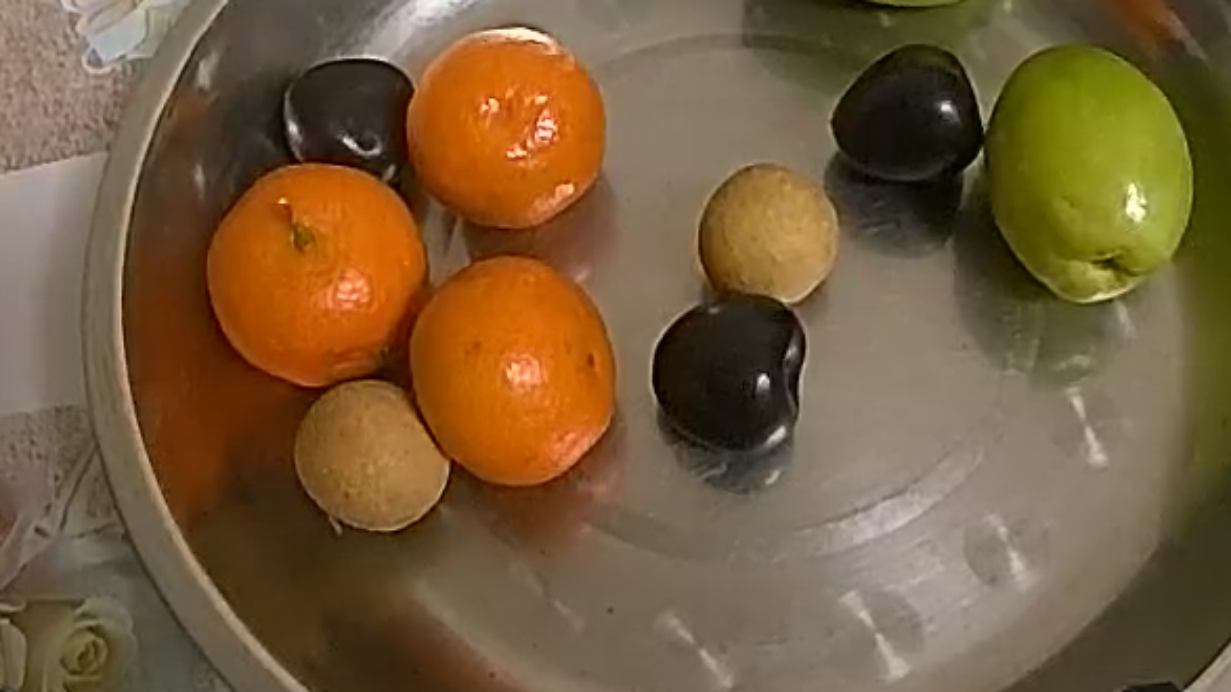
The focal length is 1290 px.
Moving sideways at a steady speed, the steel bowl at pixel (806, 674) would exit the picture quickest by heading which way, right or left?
Right

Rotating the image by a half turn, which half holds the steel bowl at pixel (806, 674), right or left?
Left

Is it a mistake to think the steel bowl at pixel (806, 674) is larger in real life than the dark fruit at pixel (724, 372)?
No

